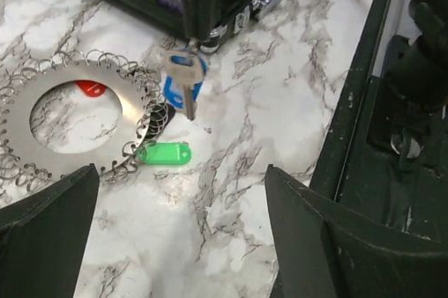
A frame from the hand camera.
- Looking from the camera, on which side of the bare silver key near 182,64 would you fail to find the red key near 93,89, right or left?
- Right
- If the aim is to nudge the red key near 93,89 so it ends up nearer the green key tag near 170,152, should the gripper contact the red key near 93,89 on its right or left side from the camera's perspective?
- Left
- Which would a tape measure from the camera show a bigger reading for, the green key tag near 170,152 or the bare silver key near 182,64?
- The green key tag
